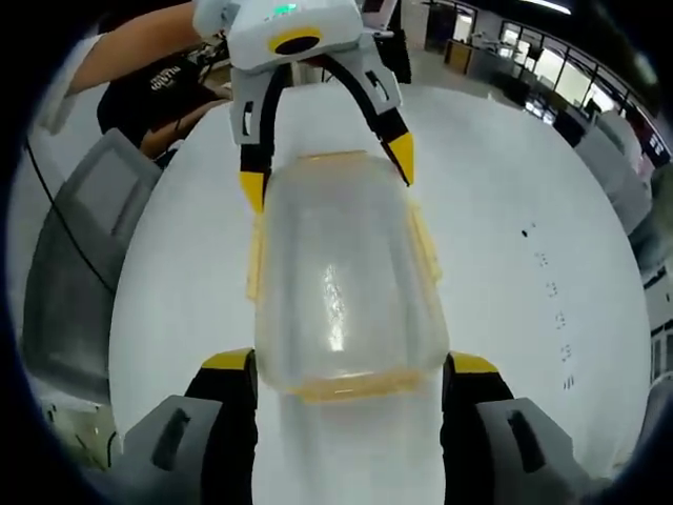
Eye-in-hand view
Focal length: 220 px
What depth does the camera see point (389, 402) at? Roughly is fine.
The camera is 15 centimetres from point (389, 402).
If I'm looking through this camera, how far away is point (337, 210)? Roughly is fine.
I'd say 20 centimetres.
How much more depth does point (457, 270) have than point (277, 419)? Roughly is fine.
Depth difference is 6 centimetres.
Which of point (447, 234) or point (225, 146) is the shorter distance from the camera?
Point (447, 234) is the nearer one.
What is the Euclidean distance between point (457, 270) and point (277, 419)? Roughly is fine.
roughly 22 centimetres
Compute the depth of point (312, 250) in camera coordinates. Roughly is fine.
The camera is 19 centimetres from point (312, 250).
